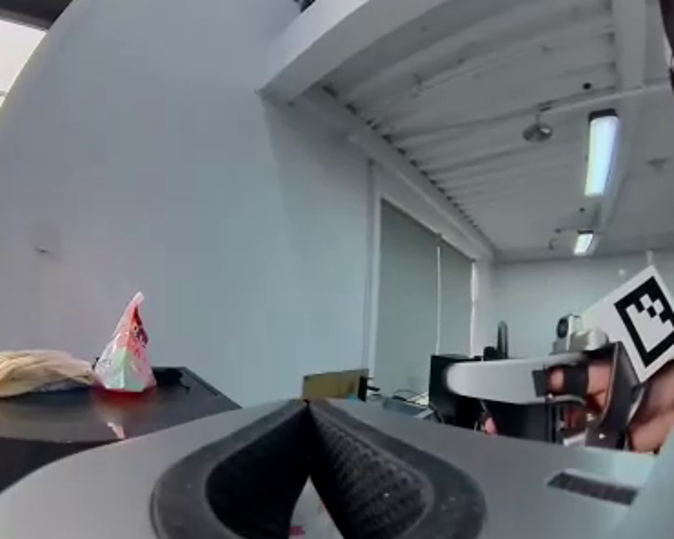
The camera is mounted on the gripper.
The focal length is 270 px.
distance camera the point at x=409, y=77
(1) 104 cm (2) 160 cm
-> 2
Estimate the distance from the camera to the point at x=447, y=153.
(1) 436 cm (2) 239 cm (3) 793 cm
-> 2
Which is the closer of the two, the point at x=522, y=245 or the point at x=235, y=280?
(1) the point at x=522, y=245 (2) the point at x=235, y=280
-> 2
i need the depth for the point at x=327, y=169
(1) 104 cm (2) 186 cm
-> 2
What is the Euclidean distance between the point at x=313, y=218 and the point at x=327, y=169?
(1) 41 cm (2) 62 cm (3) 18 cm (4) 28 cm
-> 1
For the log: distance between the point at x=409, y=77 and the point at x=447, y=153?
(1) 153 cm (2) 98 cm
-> 2
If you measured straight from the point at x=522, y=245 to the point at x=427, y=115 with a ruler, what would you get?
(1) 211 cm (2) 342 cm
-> 2
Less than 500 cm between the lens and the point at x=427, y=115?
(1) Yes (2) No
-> 1
